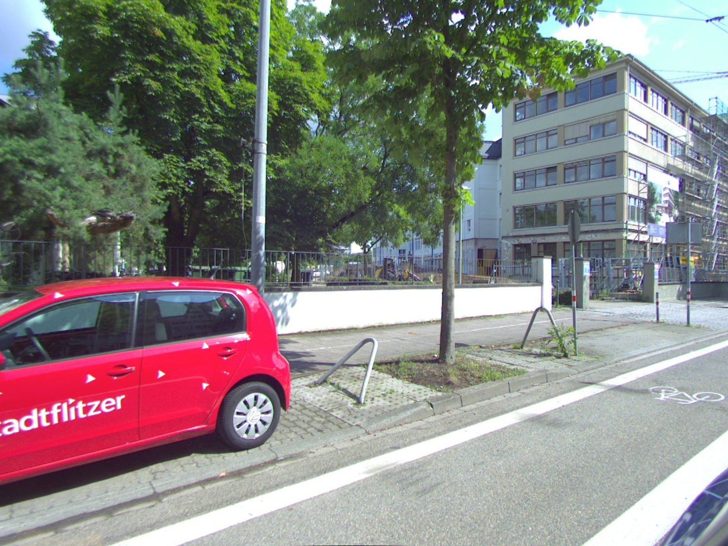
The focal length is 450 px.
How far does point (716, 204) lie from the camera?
58625mm

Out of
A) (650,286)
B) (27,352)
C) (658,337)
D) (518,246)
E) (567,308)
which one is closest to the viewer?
(27,352)

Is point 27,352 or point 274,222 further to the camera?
point 274,222

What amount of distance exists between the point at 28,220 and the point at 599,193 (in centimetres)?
4644

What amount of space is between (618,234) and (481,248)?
28090mm

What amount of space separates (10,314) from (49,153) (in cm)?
949

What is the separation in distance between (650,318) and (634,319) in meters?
1.06

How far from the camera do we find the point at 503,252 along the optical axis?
5280 centimetres

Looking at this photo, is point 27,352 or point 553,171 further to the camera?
point 553,171

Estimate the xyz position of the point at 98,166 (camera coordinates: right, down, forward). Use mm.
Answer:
(-7136, -2749, 11979)

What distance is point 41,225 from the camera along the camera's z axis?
10194mm

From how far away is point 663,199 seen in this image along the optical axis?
25.0 metres

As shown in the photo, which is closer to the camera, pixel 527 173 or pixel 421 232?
pixel 421 232

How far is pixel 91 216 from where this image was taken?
9.44 metres

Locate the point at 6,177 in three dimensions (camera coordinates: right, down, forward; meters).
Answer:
(-8.04, -2.06, 9.97)

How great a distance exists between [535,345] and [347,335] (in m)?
3.91

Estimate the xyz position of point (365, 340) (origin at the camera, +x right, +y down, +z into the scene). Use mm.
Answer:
(33, 1318, 9267)

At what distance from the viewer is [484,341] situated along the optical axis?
9.36 meters

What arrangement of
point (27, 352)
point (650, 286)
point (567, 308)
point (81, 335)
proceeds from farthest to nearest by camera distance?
point (650, 286), point (567, 308), point (81, 335), point (27, 352)

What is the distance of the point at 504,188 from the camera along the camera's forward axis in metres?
52.7

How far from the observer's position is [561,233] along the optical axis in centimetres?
4761

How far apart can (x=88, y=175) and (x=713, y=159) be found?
62816mm

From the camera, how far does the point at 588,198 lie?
46.5 m
